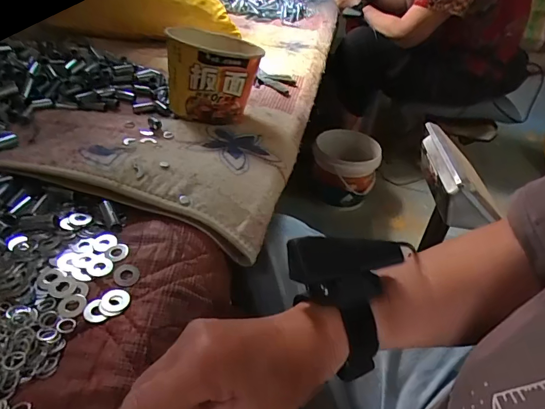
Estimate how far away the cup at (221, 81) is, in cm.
61.6
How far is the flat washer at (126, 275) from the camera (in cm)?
34.8
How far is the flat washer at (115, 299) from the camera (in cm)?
32.6
